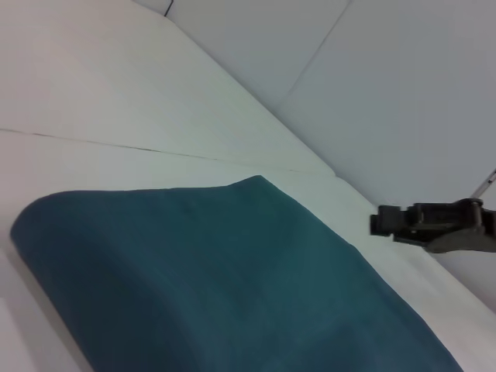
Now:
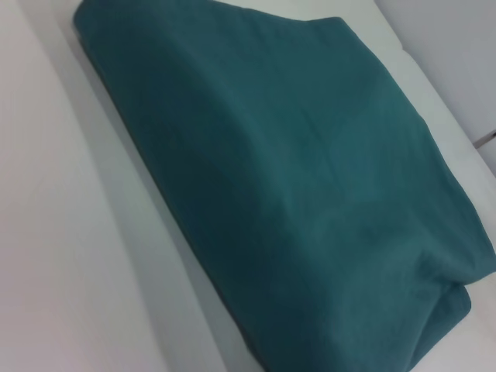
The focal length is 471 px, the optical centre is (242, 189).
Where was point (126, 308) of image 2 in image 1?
out of view
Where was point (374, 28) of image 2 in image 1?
[305, 164]
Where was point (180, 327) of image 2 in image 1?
out of view
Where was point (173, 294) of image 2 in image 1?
out of view
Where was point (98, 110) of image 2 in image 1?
[38, 315]
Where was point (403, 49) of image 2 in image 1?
[337, 175]
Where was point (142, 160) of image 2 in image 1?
[84, 353]
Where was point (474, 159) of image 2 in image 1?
[428, 262]
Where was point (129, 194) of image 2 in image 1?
out of view
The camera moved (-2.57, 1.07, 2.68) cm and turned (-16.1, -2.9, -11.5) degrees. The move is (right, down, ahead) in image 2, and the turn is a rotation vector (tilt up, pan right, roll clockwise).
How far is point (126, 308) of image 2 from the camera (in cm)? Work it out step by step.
In image 1: out of view, so can't triangulate
Depth ≈ 17.3 cm
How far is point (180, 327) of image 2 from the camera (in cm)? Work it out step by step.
In image 1: out of view, so can't triangulate
Depth ≈ 18.4 cm
